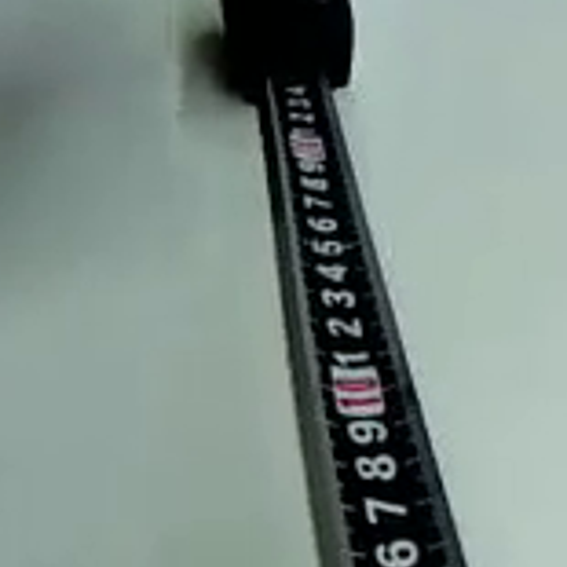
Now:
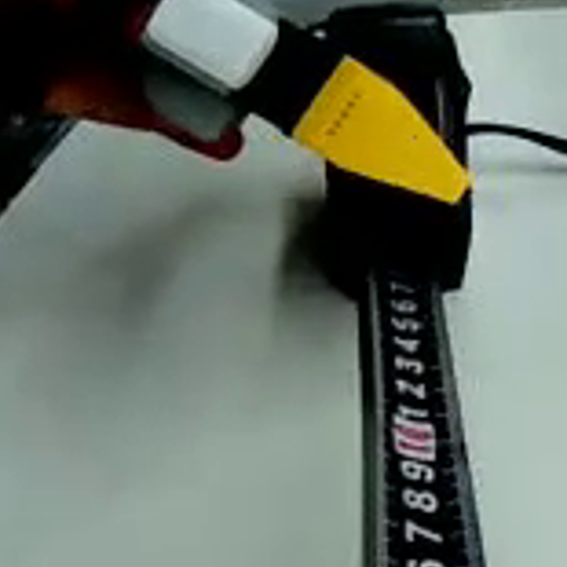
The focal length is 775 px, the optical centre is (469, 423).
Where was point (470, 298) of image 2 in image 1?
[358, 93]
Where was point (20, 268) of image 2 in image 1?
out of view
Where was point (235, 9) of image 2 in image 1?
moved
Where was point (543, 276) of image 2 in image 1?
[432, 74]
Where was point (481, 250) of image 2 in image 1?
[373, 57]
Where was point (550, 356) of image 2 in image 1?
[444, 139]
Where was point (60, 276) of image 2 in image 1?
out of view
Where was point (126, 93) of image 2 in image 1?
moved
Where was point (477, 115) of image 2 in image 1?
out of view
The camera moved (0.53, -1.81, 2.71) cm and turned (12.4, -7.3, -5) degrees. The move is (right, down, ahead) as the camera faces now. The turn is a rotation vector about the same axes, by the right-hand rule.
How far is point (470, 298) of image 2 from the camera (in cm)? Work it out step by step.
Same point in image 1: (358, 93)
Lens distortion: too large to triangulate
Estimated depth ≈ 25.0 cm
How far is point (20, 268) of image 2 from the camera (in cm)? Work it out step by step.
Same point in image 1: out of view, so can't triangulate
Estimated depth ≈ 29.3 cm
